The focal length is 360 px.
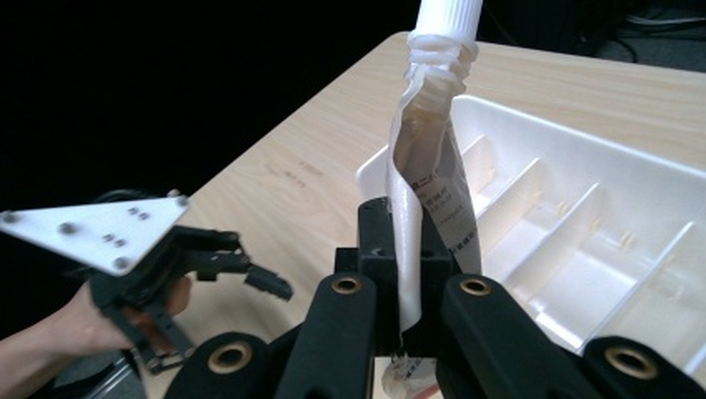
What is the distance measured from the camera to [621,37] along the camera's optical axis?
1356 millimetres

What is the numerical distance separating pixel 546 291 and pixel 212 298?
328mm

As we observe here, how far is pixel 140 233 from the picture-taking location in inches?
8.91

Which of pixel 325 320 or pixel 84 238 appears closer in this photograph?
pixel 325 320

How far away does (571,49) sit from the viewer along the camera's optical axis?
48.95 inches

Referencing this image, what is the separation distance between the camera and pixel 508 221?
0.309 m

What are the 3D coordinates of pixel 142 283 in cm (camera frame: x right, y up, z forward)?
(-14.7, -5.9, 25.2)

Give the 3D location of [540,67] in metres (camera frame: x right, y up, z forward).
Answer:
(0.233, 0.164, 0.447)

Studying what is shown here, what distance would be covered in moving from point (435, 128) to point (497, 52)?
0.483 meters

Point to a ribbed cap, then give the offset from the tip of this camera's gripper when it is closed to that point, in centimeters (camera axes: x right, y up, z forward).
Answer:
(450, 17), offset (1.3, 4.8, -3.1)

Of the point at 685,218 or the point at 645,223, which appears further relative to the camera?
the point at 645,223

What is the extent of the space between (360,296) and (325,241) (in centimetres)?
32.5

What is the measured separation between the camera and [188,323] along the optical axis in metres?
0.385

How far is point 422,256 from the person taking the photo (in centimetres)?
8.1

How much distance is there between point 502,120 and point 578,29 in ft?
4.146

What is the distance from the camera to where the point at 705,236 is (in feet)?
0.716

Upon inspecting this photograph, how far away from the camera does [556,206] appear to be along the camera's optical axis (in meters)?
0.304

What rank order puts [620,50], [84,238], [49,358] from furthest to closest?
1. [620,50]
2. [49,358]
3. [84,238]
